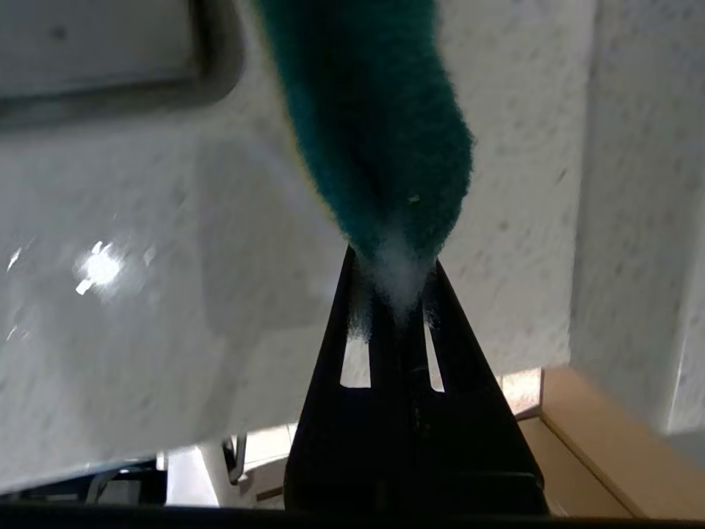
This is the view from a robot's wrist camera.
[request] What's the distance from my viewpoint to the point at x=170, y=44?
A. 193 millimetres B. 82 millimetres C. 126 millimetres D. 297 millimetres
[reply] C
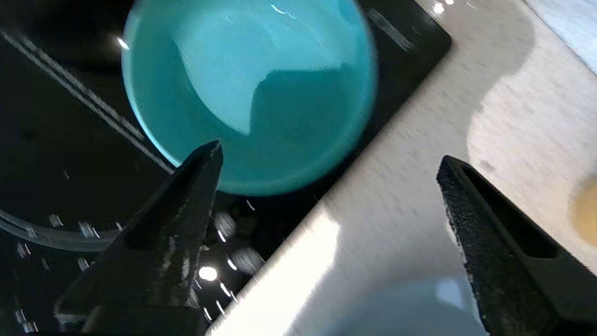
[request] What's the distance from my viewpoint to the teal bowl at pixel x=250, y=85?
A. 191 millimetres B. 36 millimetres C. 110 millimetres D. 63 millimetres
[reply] A
